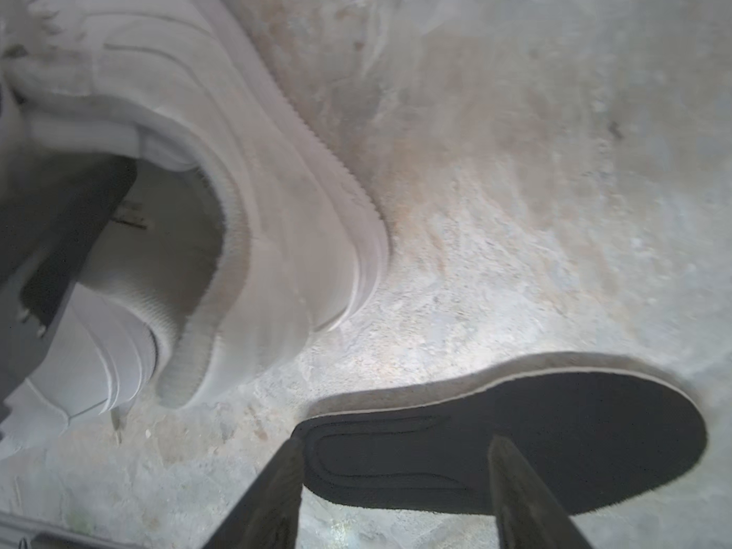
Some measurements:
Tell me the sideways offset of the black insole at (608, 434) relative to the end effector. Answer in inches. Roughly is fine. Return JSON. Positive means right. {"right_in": 4}
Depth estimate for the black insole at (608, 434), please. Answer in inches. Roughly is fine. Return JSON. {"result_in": 7}
